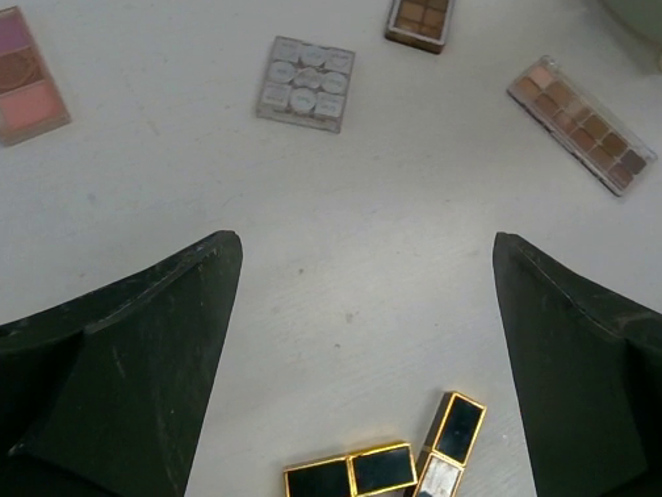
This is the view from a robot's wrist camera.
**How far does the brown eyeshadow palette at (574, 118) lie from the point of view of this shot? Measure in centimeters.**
43.4 centimeters

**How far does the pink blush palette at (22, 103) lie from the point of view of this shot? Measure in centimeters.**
35.7 centimeters

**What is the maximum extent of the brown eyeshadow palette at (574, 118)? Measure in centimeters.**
12.9 centimeters

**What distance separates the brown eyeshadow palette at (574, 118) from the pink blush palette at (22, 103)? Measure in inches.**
16.6 inches

